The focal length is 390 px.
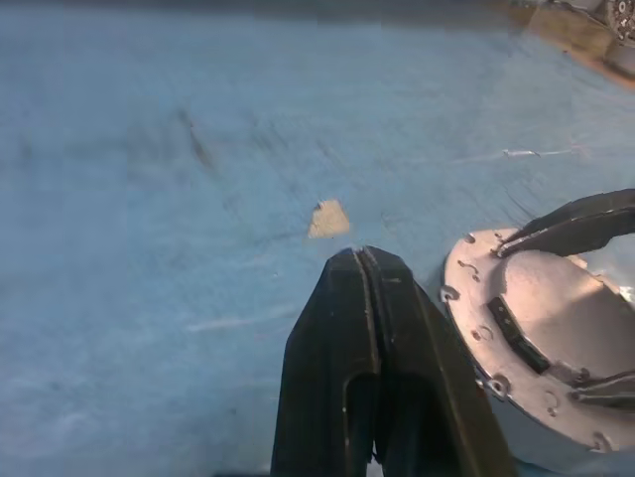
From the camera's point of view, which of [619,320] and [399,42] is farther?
[399,42]

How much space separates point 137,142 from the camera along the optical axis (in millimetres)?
226

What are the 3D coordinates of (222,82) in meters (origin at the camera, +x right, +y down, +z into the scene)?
(-0.072, -0.118, 0.295)

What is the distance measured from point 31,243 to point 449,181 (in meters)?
0.24

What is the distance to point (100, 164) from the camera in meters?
0.21

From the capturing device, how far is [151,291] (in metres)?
0.16

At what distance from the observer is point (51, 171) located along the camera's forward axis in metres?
0.20

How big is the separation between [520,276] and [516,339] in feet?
0.09

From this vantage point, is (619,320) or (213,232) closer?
(619,320)

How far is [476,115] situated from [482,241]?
0.752 feet

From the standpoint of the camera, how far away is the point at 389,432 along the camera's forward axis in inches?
2.55

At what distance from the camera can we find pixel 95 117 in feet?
0.76

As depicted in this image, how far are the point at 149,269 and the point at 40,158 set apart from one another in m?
0.09

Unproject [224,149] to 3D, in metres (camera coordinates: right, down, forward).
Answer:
(-0.057, -0.055, 0.240)

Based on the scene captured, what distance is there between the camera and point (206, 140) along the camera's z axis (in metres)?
0.24

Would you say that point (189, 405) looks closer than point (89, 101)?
Yes

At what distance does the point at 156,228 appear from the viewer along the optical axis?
7.33 inches

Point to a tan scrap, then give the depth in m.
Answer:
(327, 220), 0.218 m
